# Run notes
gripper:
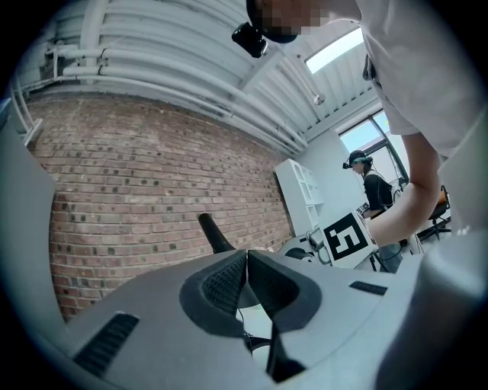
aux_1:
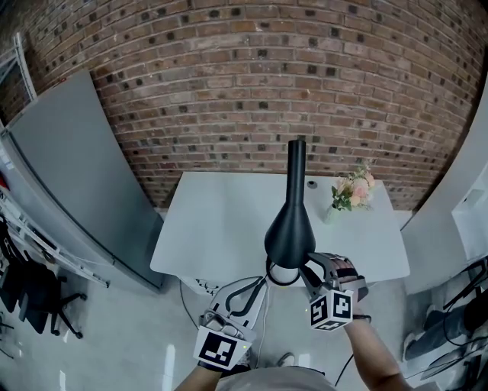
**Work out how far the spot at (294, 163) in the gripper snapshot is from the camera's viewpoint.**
Somewhere near 1.53 metres.

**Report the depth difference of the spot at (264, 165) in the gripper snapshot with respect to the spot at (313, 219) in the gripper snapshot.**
Something like 0.30 metres.

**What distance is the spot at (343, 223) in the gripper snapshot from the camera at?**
Looks like 0.13 metres.

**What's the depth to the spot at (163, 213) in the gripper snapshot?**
It's about 0.62 metres away.

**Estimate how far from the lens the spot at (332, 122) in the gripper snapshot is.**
The depth is 1.91 metres.

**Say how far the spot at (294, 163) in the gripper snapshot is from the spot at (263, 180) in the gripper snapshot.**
Approximately 0.56 metres.

